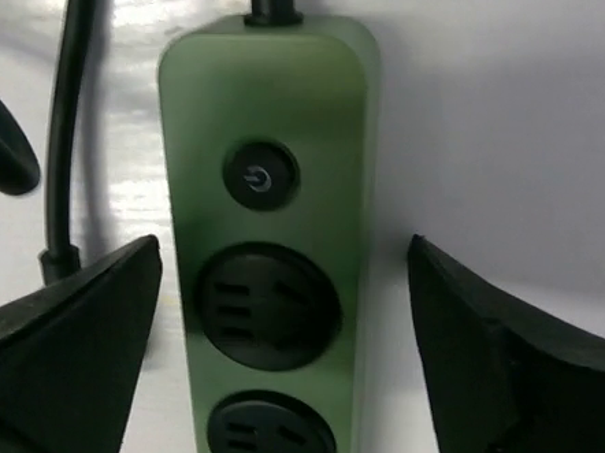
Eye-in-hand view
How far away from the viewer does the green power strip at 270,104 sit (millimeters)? Approx. 107 mm.
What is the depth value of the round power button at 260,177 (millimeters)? Approx. 115 mm.
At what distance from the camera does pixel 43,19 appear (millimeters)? Approx. 139 mm.
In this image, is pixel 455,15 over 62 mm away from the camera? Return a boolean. True
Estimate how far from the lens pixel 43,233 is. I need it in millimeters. Approx. 172 mm.
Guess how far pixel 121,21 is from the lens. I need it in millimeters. Approx. 135 mm.
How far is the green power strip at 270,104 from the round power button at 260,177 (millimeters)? Approx. 16 mm.
